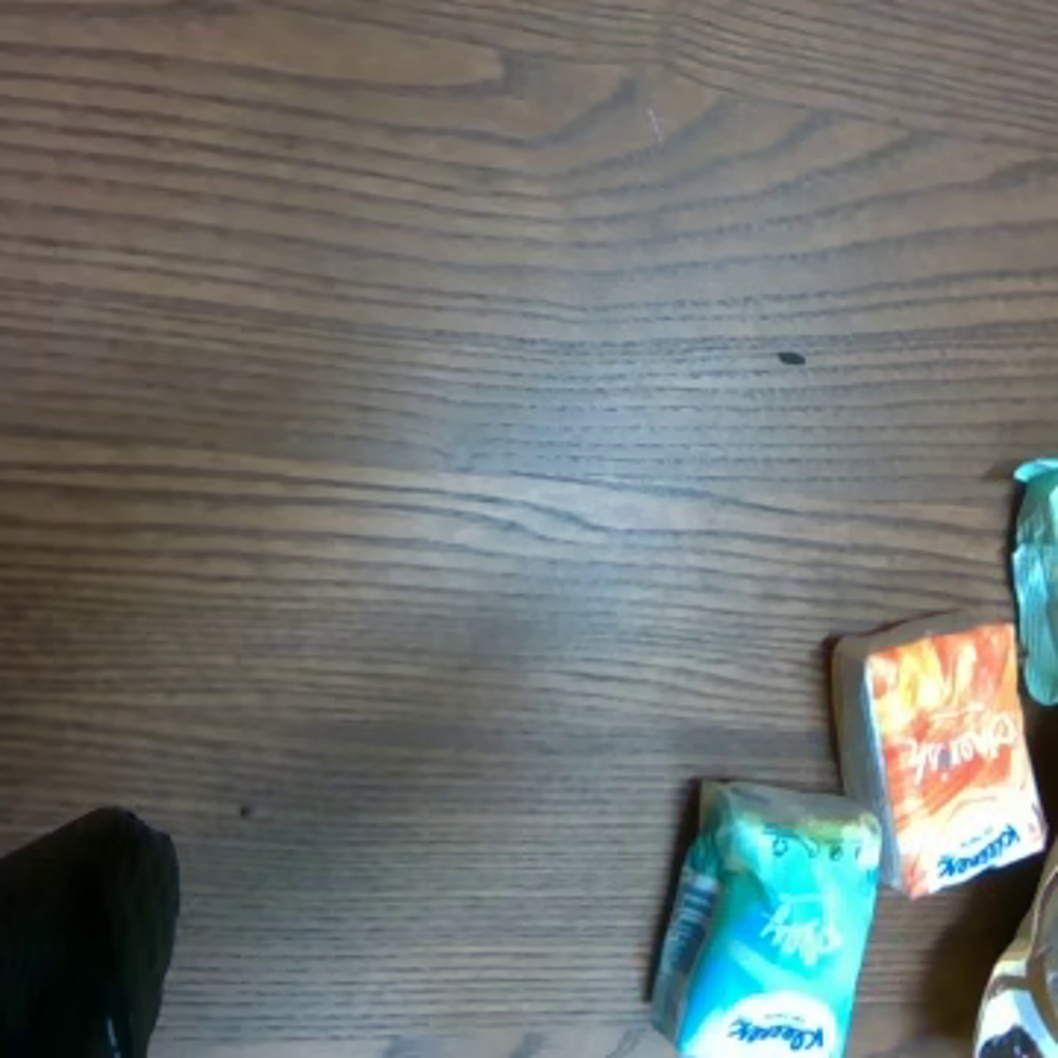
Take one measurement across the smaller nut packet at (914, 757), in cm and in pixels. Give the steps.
Physical size ≈ 5.5 cm
Edge pixels: (841, 769), (1024, 741)
Size in the image = √((1024 − 841)² + (769 − 741)²) = 185 px
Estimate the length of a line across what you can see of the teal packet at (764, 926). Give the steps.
Physical size ≈ 5.4 cm
Edge pixels: (674, 907), (863, 948)
Size in the image = √((863 − 674)² + (948 − 907)²) = 193 px
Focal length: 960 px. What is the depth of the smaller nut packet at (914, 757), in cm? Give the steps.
Depth = focal length × physical size / size in the image = 960 × 5.5 / 185 = 28.5 cm
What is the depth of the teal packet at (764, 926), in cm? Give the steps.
Depth = focal length × physical size / size in the image = 960 × 5.4 / 193 = 26.9 cm
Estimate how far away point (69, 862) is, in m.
0.082
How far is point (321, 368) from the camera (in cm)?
26.2
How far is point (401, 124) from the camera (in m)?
0.266
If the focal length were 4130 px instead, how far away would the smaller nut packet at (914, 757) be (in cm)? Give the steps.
Depth = focal length × physical size / size in the image = 4130 × 5.5 / 185 = 122.8 cm
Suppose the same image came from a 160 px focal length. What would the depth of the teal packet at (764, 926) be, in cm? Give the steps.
Depth = focal length × physical size / size in the image = 160 × 5.4 / 193 = 4.5 cm
